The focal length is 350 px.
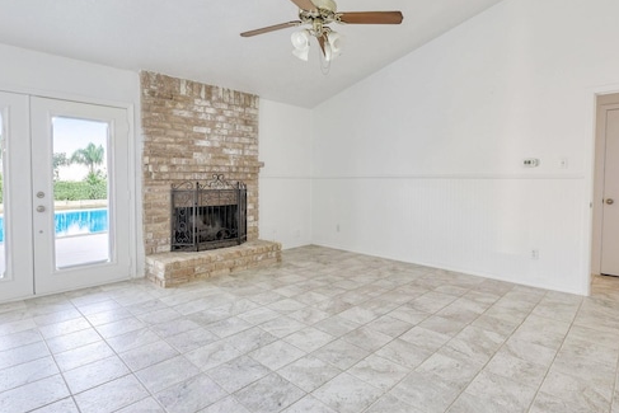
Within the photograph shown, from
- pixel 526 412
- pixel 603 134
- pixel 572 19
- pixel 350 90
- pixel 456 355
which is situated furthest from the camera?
pixel 350 90

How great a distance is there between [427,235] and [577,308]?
1922mm

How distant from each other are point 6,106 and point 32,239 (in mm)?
1336

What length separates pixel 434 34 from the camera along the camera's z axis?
4.51 meters

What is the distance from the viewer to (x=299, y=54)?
2.51 metres

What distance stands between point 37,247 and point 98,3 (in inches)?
98.0

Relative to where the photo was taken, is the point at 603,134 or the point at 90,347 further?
the point at 603,134

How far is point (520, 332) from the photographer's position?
2.80m

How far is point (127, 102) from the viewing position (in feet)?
13.7

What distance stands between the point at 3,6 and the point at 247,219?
138 inches

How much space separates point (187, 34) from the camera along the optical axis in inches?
143

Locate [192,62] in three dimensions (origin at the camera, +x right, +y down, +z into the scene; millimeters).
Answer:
(-1396, -1730, 4185)

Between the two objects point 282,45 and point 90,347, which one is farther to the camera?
point 282,45

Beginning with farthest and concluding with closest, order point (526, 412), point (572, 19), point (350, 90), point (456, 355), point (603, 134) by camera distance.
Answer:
point (350, 90) → point (603, 134) → point (572, 19) → point (456, 355) → point (526, 412)

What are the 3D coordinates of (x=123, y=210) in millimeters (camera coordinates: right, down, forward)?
(-2217, 39, 4262)

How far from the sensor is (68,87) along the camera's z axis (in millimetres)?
3764

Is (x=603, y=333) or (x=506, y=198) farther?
(x=506, y=198)

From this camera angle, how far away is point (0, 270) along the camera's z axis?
3.55 meters

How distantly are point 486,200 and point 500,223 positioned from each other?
1.05 ft

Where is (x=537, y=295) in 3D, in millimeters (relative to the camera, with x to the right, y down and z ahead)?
(2431, 944, 3669)

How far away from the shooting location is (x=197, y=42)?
12.4 feet

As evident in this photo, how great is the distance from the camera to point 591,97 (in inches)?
138

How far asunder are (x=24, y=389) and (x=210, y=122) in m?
3.55
